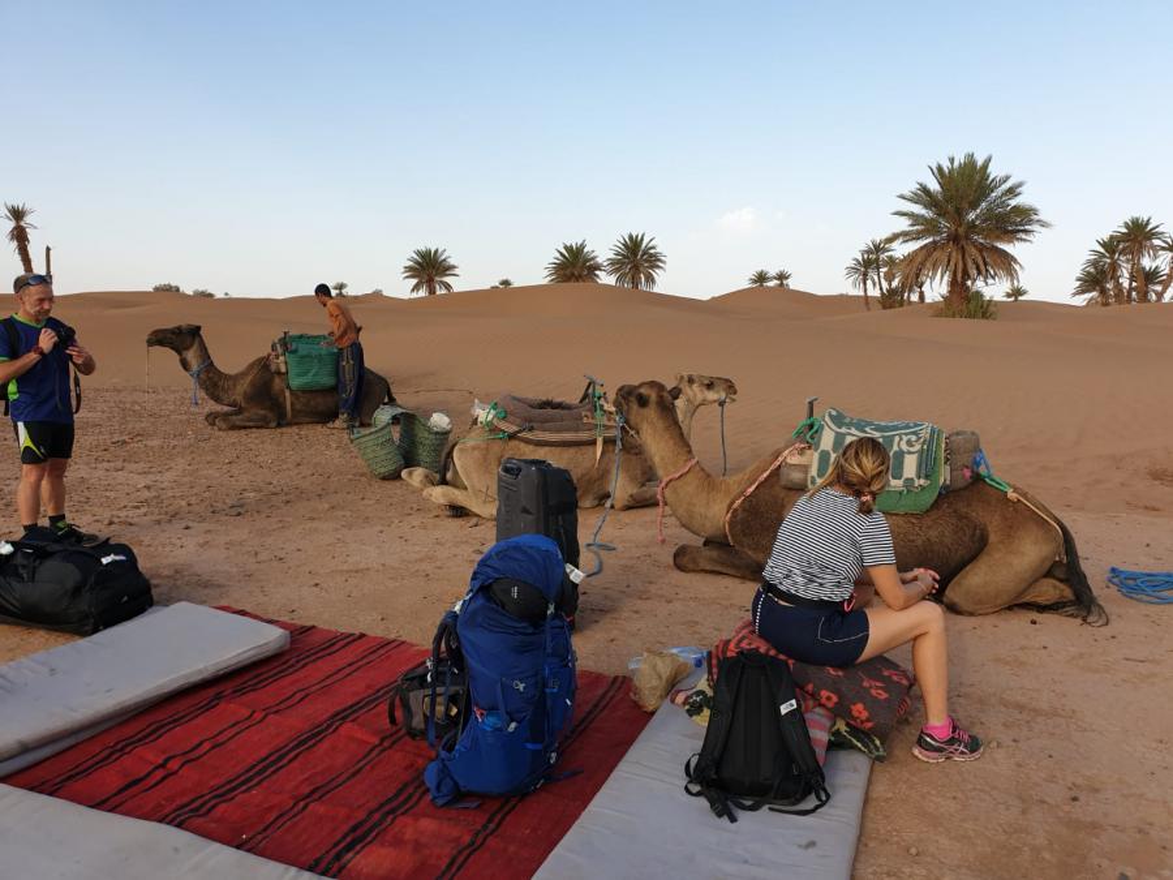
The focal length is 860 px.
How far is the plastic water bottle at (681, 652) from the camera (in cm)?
435.9
